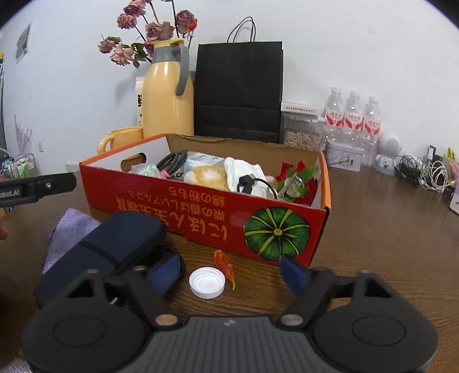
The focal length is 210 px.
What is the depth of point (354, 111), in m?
0.525
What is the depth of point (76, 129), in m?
0.887
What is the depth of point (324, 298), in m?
0.069
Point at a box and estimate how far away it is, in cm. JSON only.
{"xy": [258, 228], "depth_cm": 18.7}
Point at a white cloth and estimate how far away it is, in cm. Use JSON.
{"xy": [236, 169], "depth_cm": 25.0}
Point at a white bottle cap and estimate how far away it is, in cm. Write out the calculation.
Position in the image: (206, 280)
Edge pixels: (189, 283), (225, 283)
Size in the image = 225 - 189 = 36 px
Real size ≈ 3.0 cm
Distance = focal length × real size / size in the image = 210 × 3.0 / 36 = 17.5 cm
